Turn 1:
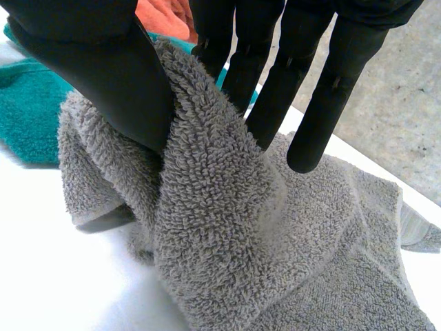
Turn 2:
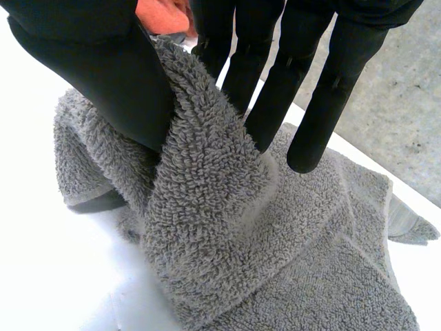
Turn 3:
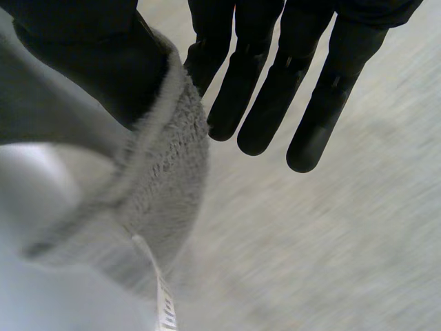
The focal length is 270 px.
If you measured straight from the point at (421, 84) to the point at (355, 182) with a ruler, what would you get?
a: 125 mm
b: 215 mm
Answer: b
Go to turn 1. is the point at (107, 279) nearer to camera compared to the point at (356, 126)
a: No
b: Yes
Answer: b
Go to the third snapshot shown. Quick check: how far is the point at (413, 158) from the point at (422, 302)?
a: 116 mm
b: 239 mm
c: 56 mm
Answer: b
